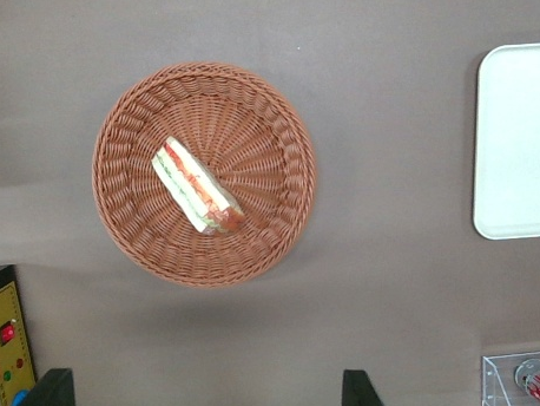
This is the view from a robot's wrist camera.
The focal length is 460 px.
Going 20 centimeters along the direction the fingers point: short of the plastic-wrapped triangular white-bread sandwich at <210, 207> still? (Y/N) Y
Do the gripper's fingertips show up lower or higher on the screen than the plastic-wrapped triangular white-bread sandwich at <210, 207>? lower
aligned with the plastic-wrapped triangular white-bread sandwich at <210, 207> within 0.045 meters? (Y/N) Y
